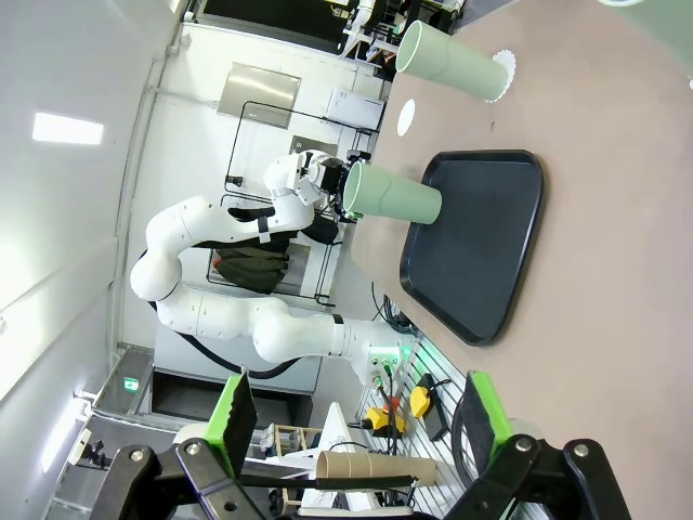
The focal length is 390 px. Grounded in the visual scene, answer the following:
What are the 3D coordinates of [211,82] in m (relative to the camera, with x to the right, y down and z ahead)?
(-1.534, -2.118, 3.855)

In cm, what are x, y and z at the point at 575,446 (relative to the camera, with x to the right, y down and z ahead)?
(6.2, 4.7, 8.8)

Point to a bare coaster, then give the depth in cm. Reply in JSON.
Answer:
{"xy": [406, 117], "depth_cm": 90.9}

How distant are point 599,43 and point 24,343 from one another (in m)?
3.211

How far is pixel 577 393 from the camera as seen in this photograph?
0.324m

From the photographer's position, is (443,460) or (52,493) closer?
(443,460)

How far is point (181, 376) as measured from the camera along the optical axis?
4.318 m

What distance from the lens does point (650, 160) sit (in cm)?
27.9

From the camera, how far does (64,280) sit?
8.705ft

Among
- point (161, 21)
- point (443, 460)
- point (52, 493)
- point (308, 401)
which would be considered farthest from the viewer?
point (308, 401)

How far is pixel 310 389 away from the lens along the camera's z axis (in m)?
4.608

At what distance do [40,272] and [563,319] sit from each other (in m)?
3.161

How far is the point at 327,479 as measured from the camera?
66.0 centimetres

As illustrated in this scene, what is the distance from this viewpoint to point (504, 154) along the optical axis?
0.492 m

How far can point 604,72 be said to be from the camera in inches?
13.14

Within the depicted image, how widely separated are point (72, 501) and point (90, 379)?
1.421m

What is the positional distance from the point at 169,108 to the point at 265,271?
7.075 feet

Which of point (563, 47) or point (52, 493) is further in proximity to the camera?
point (52, 493)
